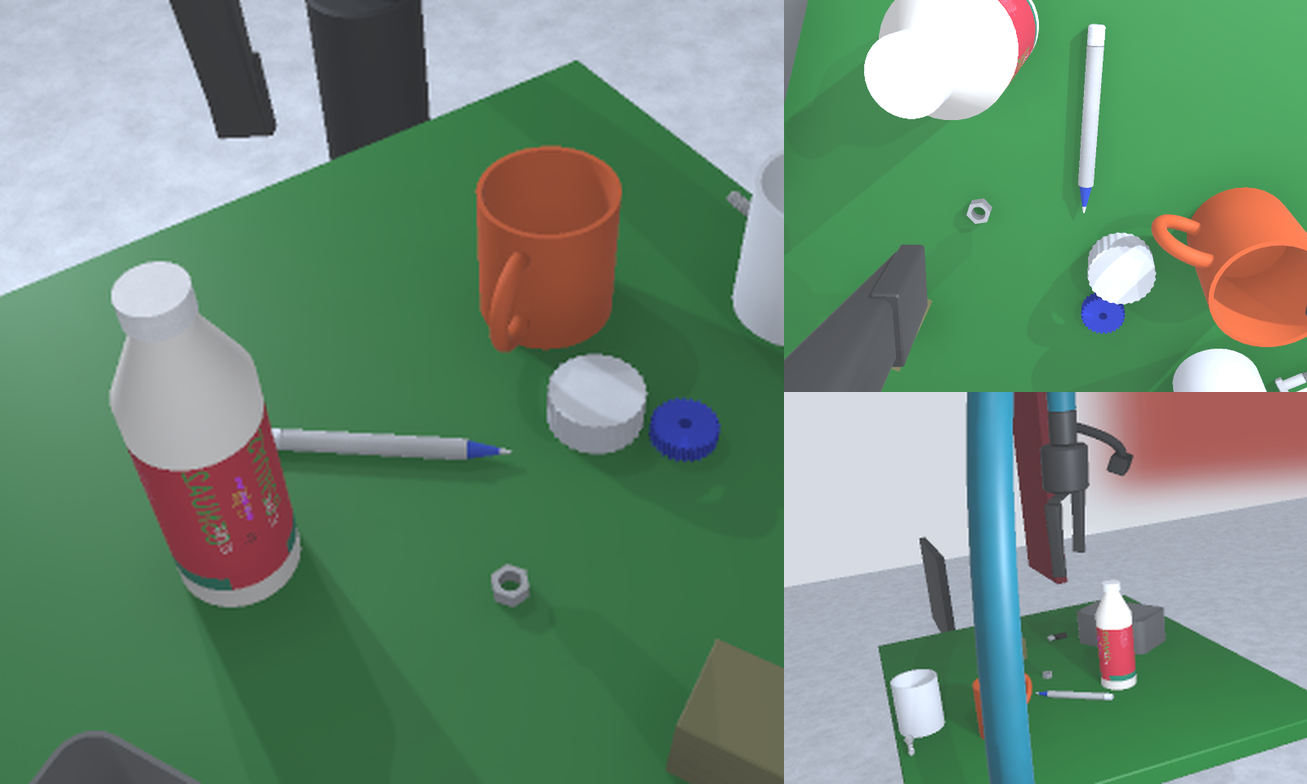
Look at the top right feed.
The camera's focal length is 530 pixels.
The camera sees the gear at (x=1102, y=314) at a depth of 42.8 centimeters.
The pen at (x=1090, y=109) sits 35.6 centimeters from the camera.
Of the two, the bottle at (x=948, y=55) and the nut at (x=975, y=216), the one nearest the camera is the bottle.
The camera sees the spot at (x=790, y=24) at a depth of 34.5 centimeters.
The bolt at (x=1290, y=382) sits 43.3 centimeters from the camera.
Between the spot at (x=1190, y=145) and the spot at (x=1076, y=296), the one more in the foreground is the spot at (x=1190, y=145).
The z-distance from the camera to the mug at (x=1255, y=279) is 39.7 centimeters.
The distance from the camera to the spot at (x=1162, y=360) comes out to 44.6 centimeters.
